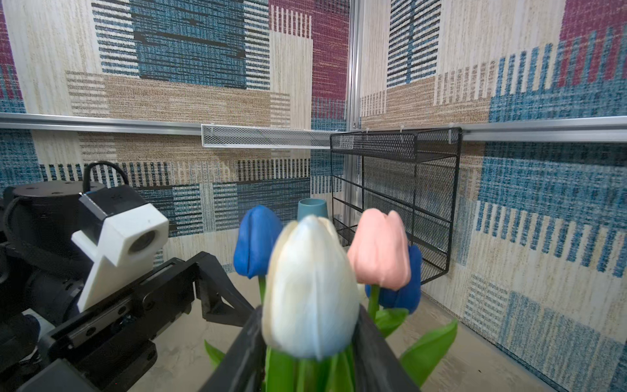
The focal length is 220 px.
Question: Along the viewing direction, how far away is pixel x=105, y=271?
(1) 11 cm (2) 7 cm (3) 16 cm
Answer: (3) 16 cm

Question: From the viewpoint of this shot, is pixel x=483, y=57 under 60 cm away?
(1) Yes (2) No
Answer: (1) Yes

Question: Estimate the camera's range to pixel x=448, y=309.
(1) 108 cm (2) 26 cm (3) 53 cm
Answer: (3) 53 cm

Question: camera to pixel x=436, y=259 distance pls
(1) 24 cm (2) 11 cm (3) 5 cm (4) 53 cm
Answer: (4) 53 cm

